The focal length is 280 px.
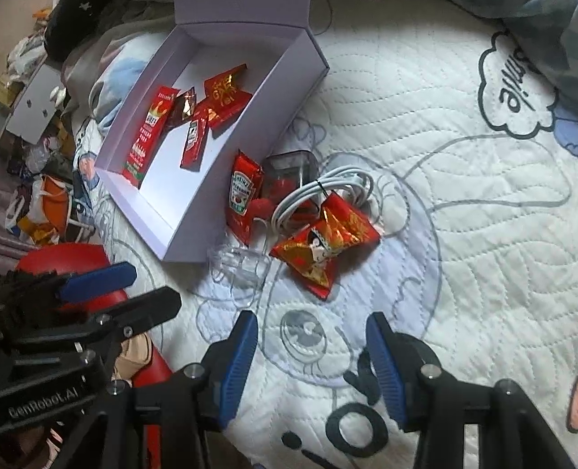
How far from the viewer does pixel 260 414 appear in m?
0.197

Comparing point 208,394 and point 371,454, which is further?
point 371,454

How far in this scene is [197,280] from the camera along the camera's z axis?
24.3 centimetres

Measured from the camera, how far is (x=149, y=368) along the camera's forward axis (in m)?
0.461

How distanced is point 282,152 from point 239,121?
53 mm

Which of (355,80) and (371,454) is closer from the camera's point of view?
(371,454)

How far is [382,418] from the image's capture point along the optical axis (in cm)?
16.0

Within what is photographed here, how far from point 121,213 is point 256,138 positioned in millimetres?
218

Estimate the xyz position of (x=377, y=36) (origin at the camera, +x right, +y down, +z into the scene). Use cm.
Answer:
(8.4, -20.1, 21.5)

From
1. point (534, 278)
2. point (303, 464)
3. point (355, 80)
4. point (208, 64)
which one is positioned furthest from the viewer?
point (208, 64)

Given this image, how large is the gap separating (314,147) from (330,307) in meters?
0.127

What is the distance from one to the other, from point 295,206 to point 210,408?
14.0 centimetres

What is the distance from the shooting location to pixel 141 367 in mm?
458

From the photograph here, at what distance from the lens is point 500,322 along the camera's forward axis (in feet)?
0.460

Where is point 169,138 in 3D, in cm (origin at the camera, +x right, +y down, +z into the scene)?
(-15.0, -11.8, 30.7)

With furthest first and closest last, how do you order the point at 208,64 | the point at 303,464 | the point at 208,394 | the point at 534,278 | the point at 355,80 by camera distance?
1. the point at 208,64
2. the point at 355,80
3. the point at 303,464
4. the point at 534,278
5. the point at 208,394

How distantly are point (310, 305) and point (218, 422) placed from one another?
139 millimetres

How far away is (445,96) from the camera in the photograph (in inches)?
7.12

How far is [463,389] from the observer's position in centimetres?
6.3

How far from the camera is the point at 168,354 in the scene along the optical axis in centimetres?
24.5

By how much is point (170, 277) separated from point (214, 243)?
0.065m

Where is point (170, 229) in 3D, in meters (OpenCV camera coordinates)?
(-0.121, -0.006, 0.265)

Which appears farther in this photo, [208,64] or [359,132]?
[208,64]
